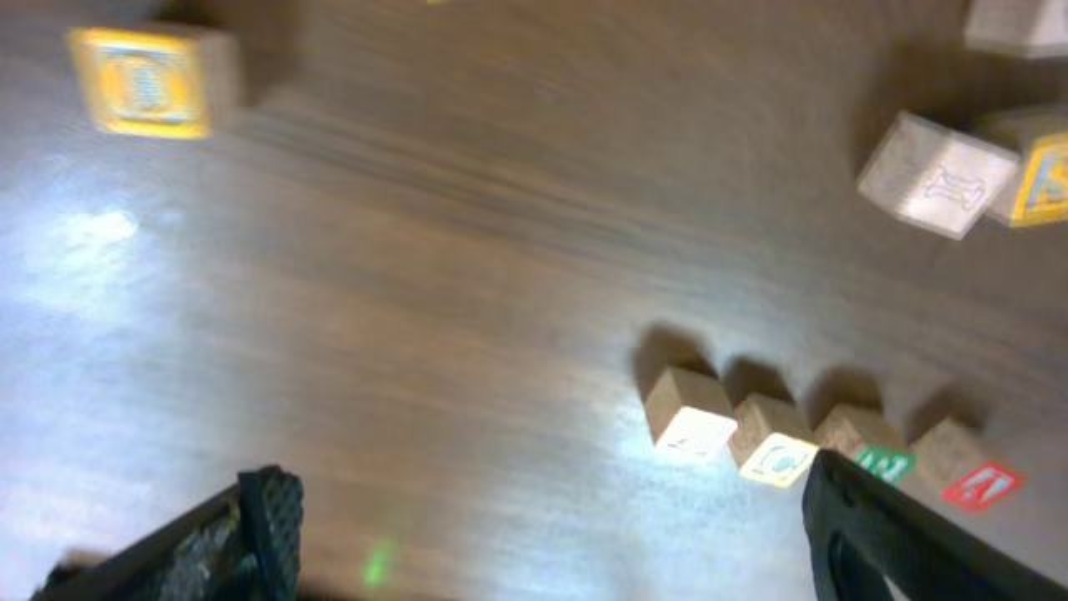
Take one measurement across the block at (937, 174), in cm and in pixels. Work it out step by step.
Physical span ≈ 3.3 cm
Edges: (918, 226), (954, 132)
Apparent span = √((954 − 918)² + (226 − 132)²) = 101 px
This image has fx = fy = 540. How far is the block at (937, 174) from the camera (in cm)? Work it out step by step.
Distance = focal length × physical span / apparent span = 540 × 3.3 / 101 = 17.6 cm
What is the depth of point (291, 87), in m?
0.198
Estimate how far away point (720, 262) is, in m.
0.240
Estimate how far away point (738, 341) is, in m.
0.263
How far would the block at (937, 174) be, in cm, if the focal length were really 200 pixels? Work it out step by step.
Distance = focal length × physical span / apparent span = 200 × 3.3 / 101 = 6.5 cm
